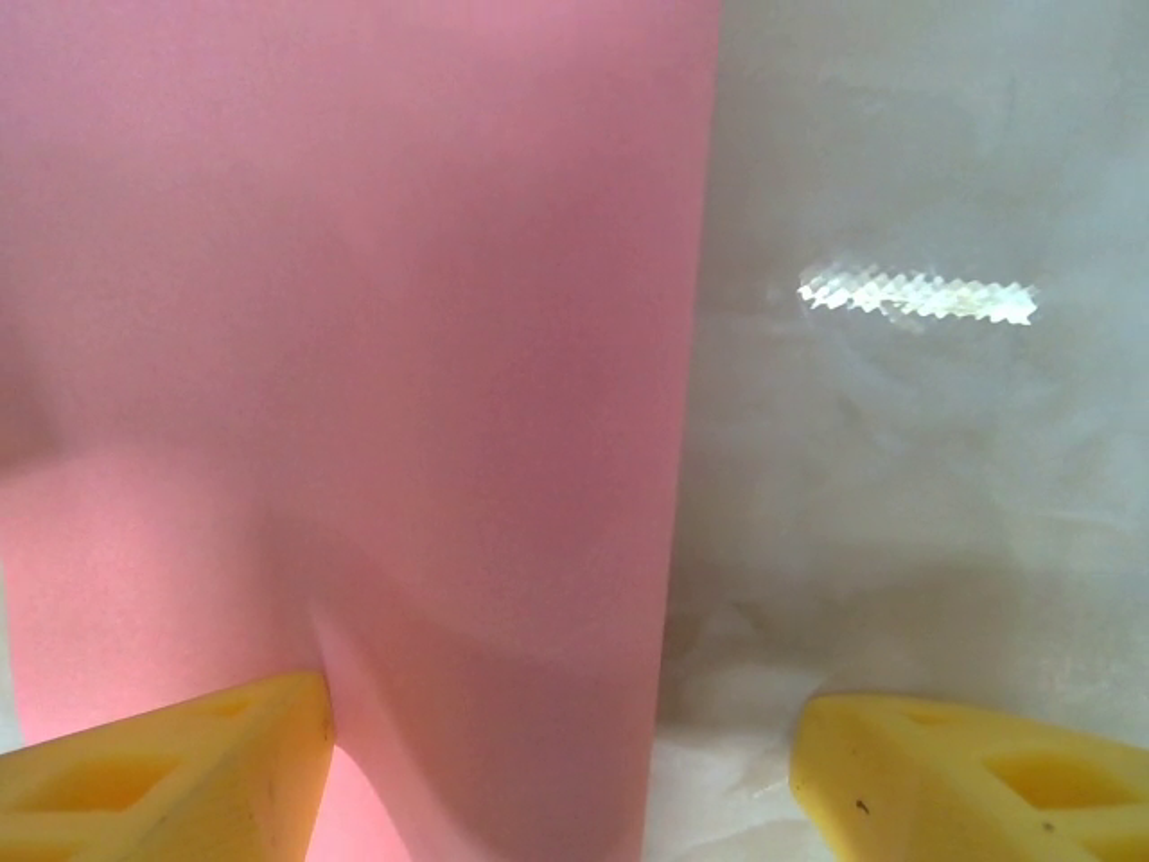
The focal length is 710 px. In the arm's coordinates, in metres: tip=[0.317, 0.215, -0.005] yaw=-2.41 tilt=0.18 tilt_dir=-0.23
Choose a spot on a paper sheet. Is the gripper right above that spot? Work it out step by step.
Paper sheet: pixel (361, 361)
Spot straight below the gripper: (580, 705)
Gap right in the image ≈ -0.023 m
Gap up in the image ≈ 0.046 m
Image right, in the arm's axes = (cos(yaw), sin(yaw)) = (cos(-2.41), sin(-2.41)) = (-0.744, -0.668)
Image up, in the arm's axes = (-sin(yaw), cos(yaw)) = (0.668, -0.744)
Move = gap right × image right + gap up × image up = -0.023 × (-0.744, -0.668) + 0.046 × (0.668, -0.744) = (0.048, -0.019) m
New position = tip + move = (0.317, 0.215) + (0.048, -0.019) = (0.365, 0.196) m
Length of the move = √(0.048² + (-0.019)²) = 0.052 m
Lined up (within 0.02 m)? 0.052 ≥ 0.02, so no
